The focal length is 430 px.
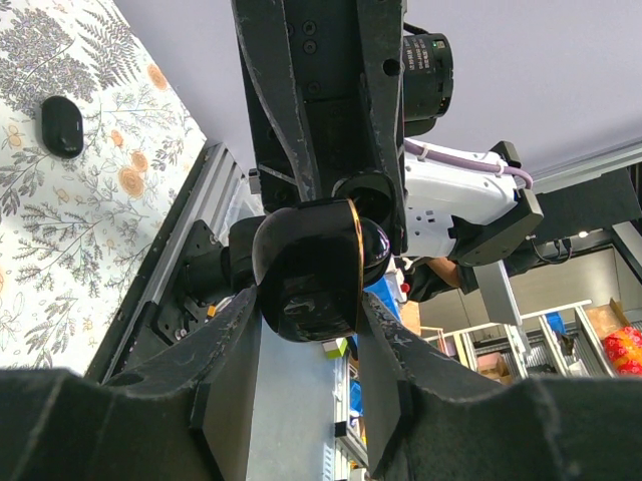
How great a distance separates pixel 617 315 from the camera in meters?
3.912

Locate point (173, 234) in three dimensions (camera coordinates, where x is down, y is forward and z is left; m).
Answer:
(-0.007, 0.566, 0.195)

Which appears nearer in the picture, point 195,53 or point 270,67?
point 270,67

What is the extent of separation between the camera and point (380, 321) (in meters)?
0.111

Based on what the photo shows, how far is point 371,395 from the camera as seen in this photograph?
0.346ft

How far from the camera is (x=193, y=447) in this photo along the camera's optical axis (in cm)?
6.4

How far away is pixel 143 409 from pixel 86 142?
506 millimetres

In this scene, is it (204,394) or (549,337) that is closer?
(204,394)

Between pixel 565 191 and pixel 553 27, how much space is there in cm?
36.2

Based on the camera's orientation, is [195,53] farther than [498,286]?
No

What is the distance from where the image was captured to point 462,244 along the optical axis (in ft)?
1.590

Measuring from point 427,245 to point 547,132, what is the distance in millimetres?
433

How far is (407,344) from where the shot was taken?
95 mm

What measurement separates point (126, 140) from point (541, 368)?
4387mm

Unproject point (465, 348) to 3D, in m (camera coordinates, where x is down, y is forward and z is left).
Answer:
(1.037, 4.141, -1.391)

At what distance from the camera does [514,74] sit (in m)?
0.689

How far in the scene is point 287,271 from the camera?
122 mm
